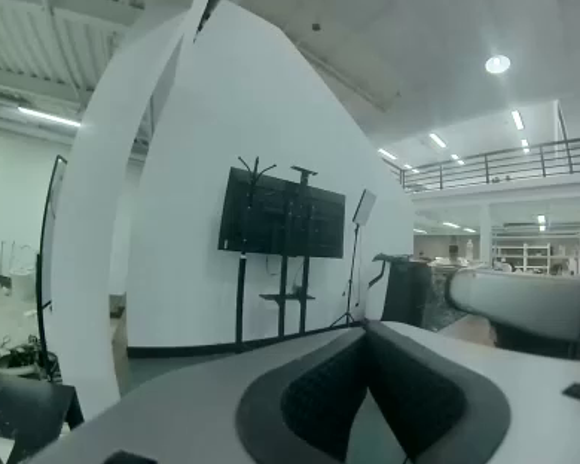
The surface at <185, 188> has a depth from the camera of 1921 mm.
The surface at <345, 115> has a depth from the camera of 2720 mm.
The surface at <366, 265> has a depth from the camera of 2883 mm.
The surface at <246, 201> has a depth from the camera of 1725 mm.
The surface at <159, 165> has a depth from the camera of 1825 mm.
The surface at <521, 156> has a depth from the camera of 3039 mm.
